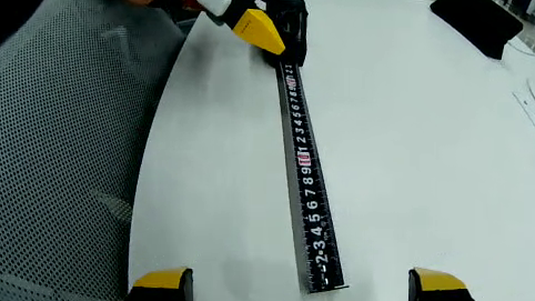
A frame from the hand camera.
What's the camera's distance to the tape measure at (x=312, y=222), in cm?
15.8 centimeters
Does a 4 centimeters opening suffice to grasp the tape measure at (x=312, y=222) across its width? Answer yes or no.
Yes
